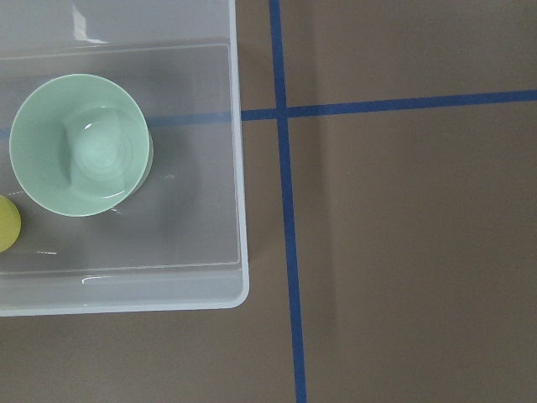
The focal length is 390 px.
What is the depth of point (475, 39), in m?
0.368
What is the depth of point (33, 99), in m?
0.333
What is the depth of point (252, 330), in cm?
36.8
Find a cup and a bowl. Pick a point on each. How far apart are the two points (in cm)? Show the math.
Cup: pixel (7, 223), depth ≈ 35.3 cm
Bowl: pixel (80, 143), depth ≈ 37.7 cm
Difference across the image ≈ 9.3 cm
Depth difference = 37.7 − 35.3 = 2.4 cm
Total distance = √(difference across the image² + depth difference²) = √(9.3² + 2.4²) = 9.6 cm
